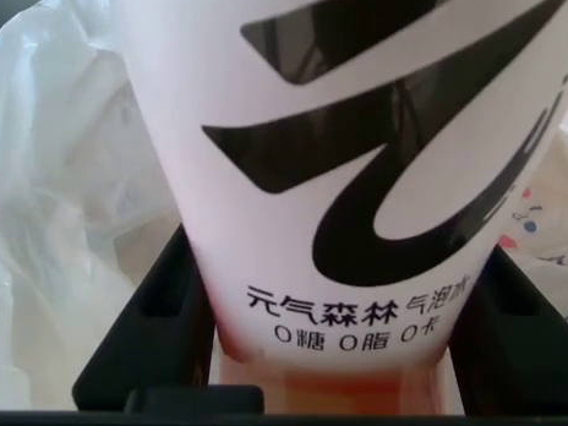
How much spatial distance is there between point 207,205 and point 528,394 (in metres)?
0.061

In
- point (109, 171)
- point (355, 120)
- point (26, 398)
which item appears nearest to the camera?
point (355, 120)

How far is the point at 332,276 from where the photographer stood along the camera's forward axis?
0.062m

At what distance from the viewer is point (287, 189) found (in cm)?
5.4

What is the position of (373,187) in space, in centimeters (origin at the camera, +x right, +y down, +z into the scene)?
(1.2, -0.3, 5.3)

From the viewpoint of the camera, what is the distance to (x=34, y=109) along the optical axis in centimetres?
14.7

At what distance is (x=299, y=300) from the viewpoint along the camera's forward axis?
0.220ft

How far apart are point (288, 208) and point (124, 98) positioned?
0.513ft

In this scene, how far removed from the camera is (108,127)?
0.179 metres

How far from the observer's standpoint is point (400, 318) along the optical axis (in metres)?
0.070

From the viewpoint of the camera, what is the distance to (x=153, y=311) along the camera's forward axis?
0.281 feet

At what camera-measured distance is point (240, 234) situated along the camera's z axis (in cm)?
6.2

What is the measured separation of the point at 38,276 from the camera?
140 mm

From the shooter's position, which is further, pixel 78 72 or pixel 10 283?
pixel 78 72

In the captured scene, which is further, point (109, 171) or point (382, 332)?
point (109, 171)

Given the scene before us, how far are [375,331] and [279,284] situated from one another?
20 millimetres

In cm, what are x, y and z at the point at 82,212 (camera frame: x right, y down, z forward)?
(-8.2, 0.0, 16.8)

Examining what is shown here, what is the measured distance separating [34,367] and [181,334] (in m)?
0.072

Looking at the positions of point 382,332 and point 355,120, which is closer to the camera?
point 355,120

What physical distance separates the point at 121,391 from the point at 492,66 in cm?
7.2

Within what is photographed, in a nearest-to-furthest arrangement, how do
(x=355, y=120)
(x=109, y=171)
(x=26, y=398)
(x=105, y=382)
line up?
(x=355, y=120), (x=105, y=382), (x=26, y=398), (x=109, y=171)

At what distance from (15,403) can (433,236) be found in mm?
118

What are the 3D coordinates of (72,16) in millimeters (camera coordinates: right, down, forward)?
(-85, -79, 164)
